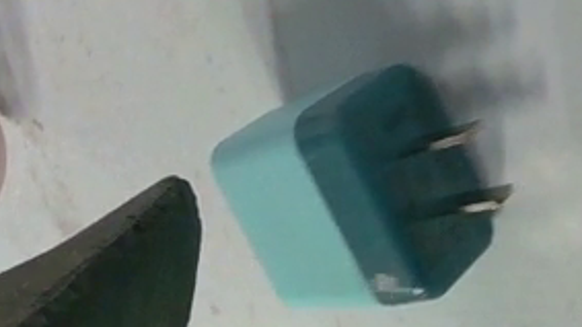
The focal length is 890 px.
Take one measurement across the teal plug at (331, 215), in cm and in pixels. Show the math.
True size: about 4.9 cm
Edges: (255, 256), (466, 145)
Apparent size = sqrt((466 - 255)^2 + (256 - 145)^2) = 238 px
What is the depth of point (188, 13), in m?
0.207
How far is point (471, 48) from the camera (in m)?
0.164
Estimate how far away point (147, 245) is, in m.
0.118
